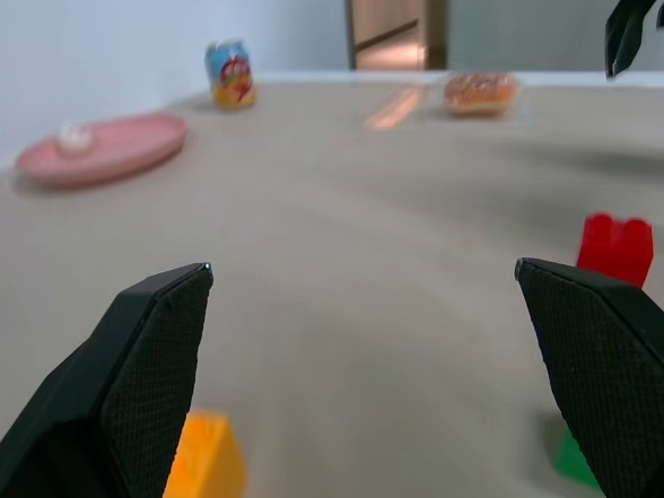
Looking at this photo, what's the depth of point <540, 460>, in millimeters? 162 millimeters
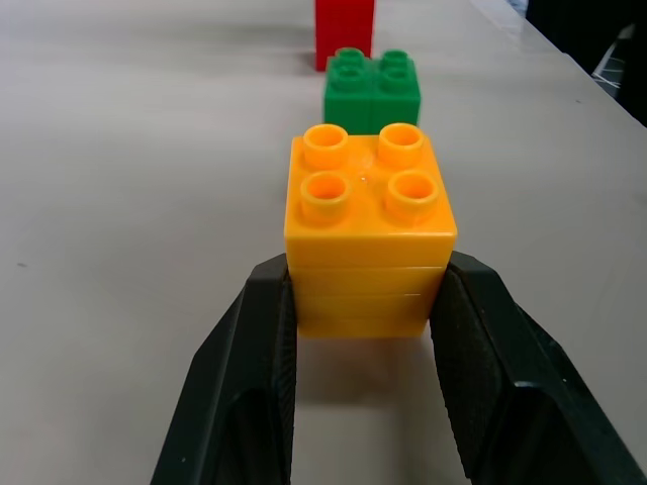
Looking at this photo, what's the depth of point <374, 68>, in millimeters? 141 millimeters
